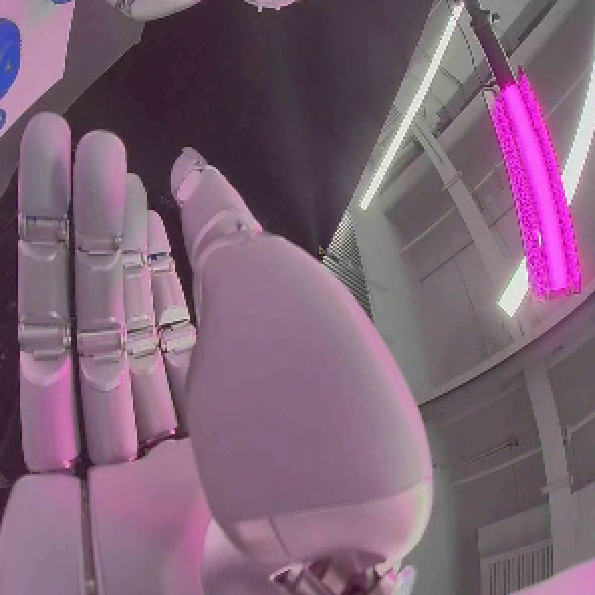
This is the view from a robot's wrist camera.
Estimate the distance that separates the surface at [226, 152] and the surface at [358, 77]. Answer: ~67.4 centimetres
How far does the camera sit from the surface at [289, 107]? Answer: ~106.4 centimetres
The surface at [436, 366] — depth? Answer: ~259.9 centimetres
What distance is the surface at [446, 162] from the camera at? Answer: ~231.5 centimetres
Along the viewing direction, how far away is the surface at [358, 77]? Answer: ~110.3 centimetres
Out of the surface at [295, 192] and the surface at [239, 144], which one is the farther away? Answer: the surface at [295, 192]
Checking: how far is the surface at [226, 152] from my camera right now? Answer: ~106.4 centimetres
